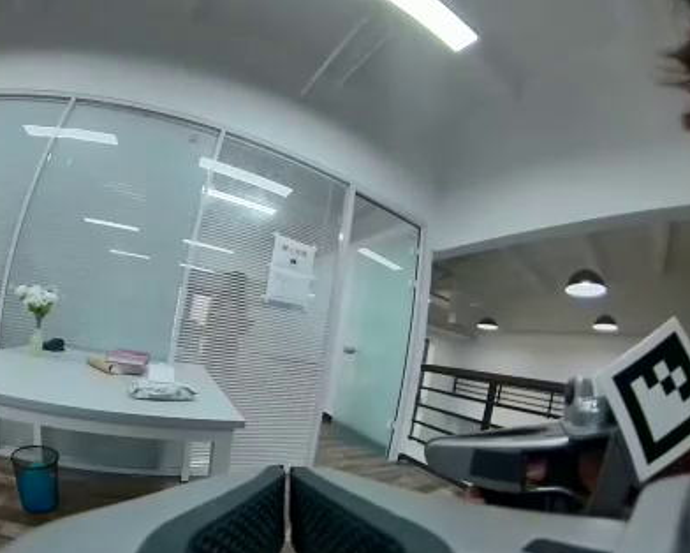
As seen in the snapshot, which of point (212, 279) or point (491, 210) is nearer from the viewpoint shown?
point (212, 279)

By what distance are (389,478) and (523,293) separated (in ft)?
7.458

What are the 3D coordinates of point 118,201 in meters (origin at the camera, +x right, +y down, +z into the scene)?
(-1.337, -0.539, 1.285)

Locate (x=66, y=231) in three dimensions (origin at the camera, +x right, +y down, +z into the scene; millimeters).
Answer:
(-1588, -370, 1065)

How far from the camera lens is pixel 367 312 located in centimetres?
238.6

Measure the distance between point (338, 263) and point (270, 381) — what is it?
3.486ft

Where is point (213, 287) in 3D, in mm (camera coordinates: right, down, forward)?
(-819, 50, 1546)

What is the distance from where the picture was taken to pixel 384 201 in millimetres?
2615

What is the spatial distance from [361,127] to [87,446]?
344.4 cm

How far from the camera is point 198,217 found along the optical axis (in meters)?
1.567

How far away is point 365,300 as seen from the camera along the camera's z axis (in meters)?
2.391

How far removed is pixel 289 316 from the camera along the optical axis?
6.025ft

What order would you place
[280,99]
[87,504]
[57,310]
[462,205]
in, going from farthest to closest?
[462,205]
[280,99]
[57,310]
[87,504]

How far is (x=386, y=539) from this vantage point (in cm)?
4.5

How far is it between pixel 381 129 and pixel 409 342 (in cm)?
220.5

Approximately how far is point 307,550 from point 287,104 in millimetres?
2696

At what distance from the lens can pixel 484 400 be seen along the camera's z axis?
2117mm

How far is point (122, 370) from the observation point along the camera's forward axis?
0.763m

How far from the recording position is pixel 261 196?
1.869m

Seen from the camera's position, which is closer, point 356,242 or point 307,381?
point 307,381

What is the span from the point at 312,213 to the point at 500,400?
7.429ft

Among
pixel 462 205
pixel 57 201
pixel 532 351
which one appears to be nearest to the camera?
pixel 57 201
